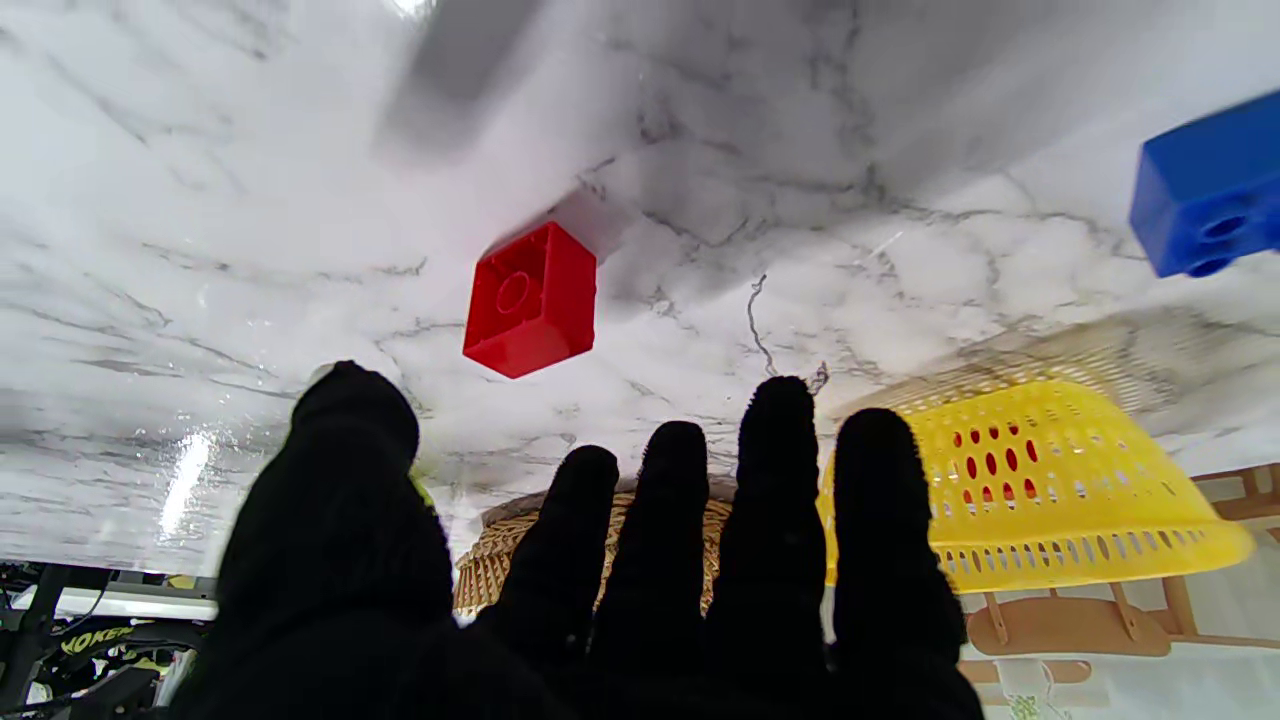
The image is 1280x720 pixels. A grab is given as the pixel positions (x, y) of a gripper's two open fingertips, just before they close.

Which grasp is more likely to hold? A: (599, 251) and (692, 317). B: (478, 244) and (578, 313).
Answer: B

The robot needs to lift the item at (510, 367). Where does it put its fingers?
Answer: [[424, 283], [642, 285]]

